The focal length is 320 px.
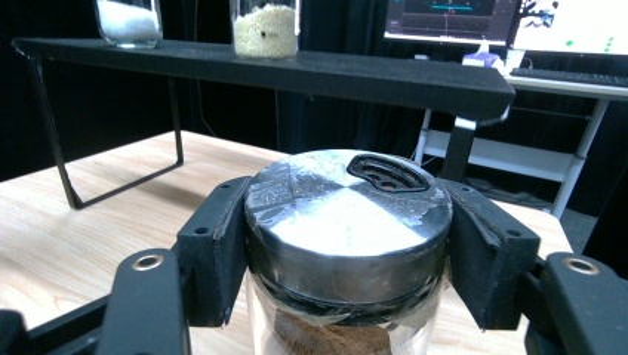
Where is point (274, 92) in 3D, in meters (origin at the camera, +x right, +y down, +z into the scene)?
(-0.187, -0.413, 1.567)

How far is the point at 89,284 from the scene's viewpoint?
31.9 centimetres

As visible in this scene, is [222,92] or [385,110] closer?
[222,92]

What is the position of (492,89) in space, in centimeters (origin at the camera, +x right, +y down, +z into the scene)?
(10.1, -5.0, 18.1)

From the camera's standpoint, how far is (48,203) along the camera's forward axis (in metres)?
0.452

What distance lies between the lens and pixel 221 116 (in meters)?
1.644

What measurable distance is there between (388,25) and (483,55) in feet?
1.883

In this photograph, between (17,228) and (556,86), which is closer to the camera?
(17,228)

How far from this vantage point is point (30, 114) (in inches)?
41.28

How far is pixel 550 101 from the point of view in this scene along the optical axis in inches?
61.50

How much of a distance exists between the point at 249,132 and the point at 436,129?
1.073 m

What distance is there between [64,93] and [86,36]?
0.225 meters

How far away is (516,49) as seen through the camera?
153.0 cm

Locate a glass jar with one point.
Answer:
[348,222]

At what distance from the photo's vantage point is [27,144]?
1.062m

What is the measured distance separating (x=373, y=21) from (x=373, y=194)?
7.214ft

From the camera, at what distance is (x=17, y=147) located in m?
1.040

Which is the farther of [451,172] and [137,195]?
[137,195]
